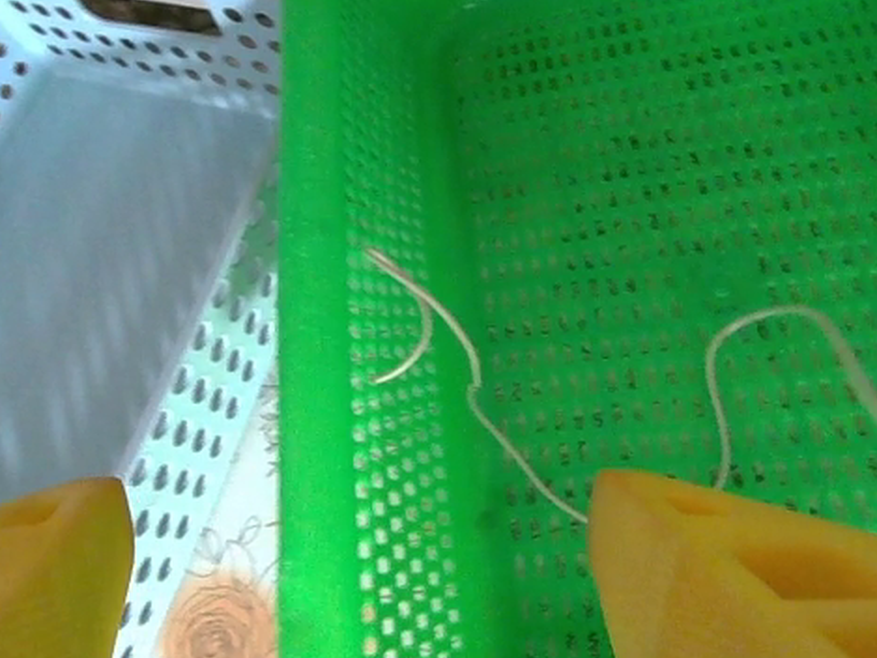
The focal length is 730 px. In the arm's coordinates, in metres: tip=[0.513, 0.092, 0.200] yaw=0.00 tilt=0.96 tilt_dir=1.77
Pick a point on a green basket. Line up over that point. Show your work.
Green basket: at (328, 159)
Spot straight below the gripper: (498, 578)
Offset right in the picture ≈ -0.030 m
Offset up in the picture ≈ 0.112 m
Picture right, in the arm's axes = (cos(yaw), sin(yaw)) = (cos(0.00), sin(0.00)) = (1.000, 0.000)
Picture up, in the arm's axes = (-sin(yaw), cos(yaw)) = (0.000, 1.000)
Move = offset right · picture right + offset up · picture up = -0.030 · (1.000, 0.000) + 0.112 · (0.000, 1.000) = (-0.030, 0.112) m
New position = tip + move = (0.513, 0.092) + (-0.030, 0.112) = (0.483, 0.204) m
Length of the move = √((-0.030)² + 0.112²) = 0.116 m
Already lined up (within 0.02 m)? 0.116 ≥ 0.02, so no
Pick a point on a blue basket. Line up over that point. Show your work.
Blue basket: at (28, 215)
Spot straight below the gripper: (498, 578)
Offset right in the picture ≈ -0.213 m
Offset up in the picture ≈ 0.169 m
Picture right, in the arm's axes = (cos(yaw), sin(yaw)) = (cos(0.00), sin(0.00)) = (1.000, 0.000)
Picture up, in the arm's axes = (-sin(yaw), cos(yaw)) = (0.000, 1.000)
Move = offset right · picture right + offset up · picture up = -0.213 · (1.000, 0.000) + 0.169 · (0.000, 1.000) = (-0.213, 0.169) m
New position = tip + move = (0.513, 0.092) + (-0.213, 0.169) = (0.300, 0.261) m
Length of the move = √((-0.213)² + 0.169²) = 0.272 m
Already lined up (within 0.02 m)? 0.272 ≥ 0.02, so no
